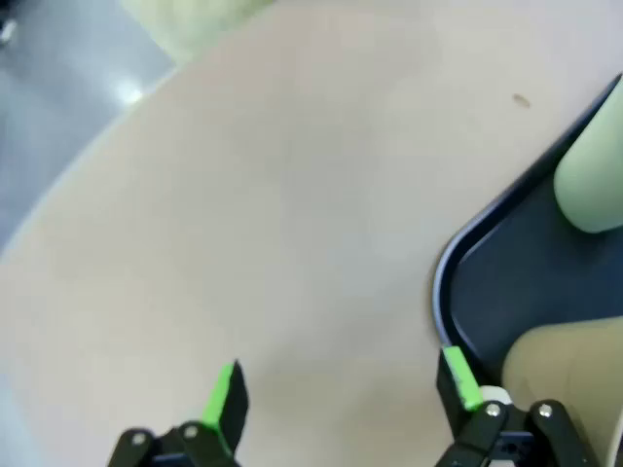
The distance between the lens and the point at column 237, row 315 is 24 cm.
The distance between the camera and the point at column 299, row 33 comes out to 28 cm.
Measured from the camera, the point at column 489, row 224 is 23 cm away.
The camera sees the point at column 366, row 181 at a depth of 25 cm.
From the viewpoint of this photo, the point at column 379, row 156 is 25 cm away.
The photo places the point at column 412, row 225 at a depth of 24 cm.
